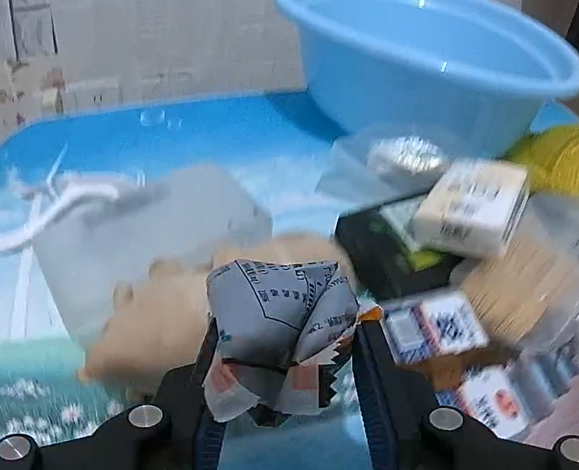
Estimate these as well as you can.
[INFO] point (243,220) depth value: 21.7 cm.
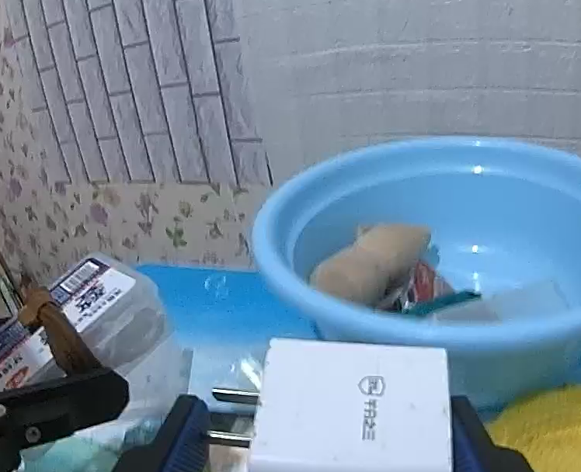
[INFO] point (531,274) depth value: 33.5 cm.
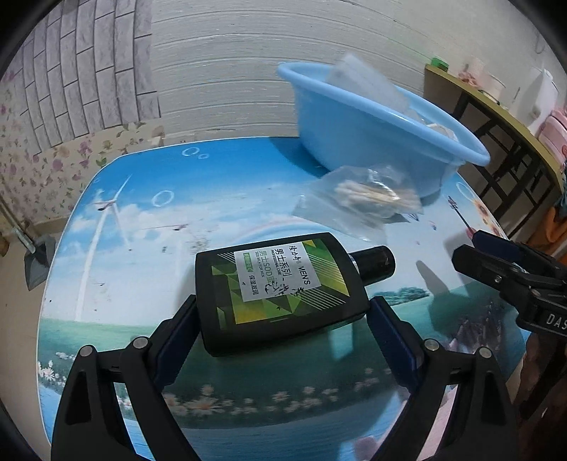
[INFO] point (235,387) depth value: 9.4 cm.
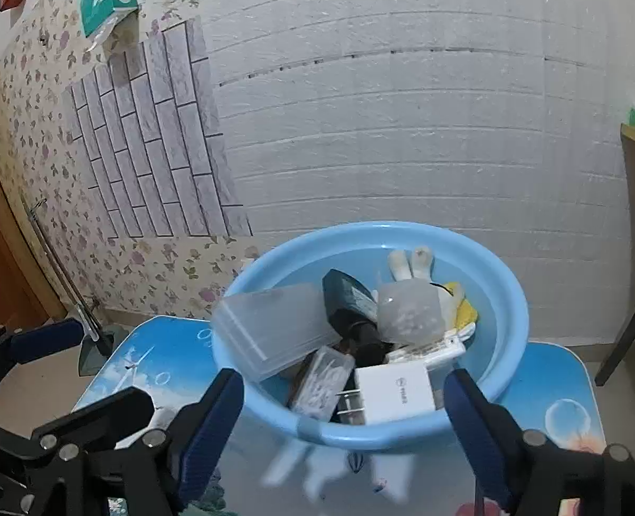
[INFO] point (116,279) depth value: 119.3 cm.
